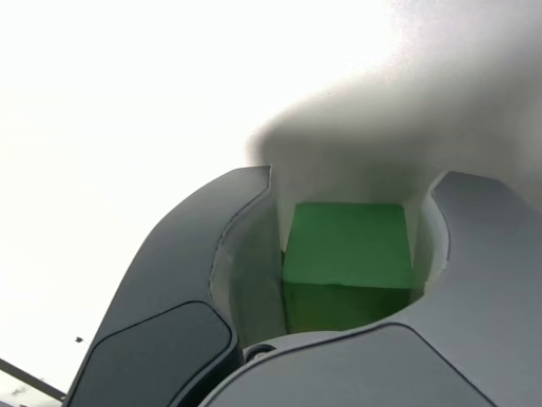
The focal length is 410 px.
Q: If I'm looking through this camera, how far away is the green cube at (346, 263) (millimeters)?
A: 123
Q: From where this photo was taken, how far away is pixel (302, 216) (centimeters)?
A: 14.5
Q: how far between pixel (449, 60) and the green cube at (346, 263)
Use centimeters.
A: 6.5
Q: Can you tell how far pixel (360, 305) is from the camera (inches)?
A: 4.6
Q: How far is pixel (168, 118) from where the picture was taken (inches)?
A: 5.7
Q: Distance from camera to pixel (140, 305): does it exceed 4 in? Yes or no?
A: No.
